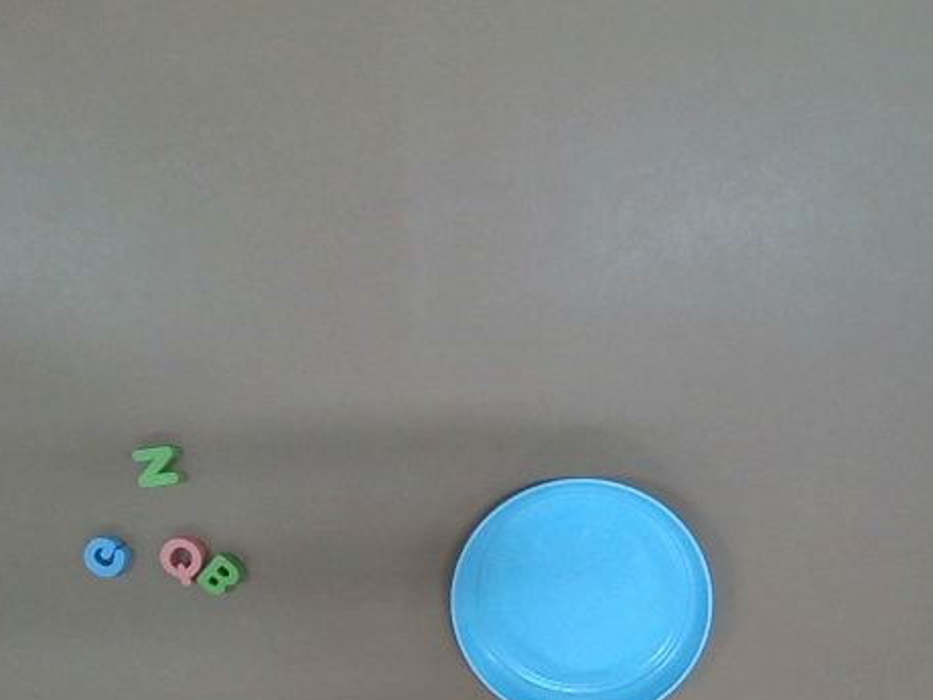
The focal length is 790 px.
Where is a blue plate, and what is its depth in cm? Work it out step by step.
Position in the image: (585, 603)
Opposite edges: (451, 602), (712, 602)
Apparent span = 712 - 451 = 261 px
Real span ≈ 19.9 cm
Depth = focal length × real span / apparent span = 790 × 19.9 / 261 = 60.2 cm
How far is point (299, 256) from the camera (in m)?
0.571
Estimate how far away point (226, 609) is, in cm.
62.4
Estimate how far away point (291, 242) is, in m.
0.569
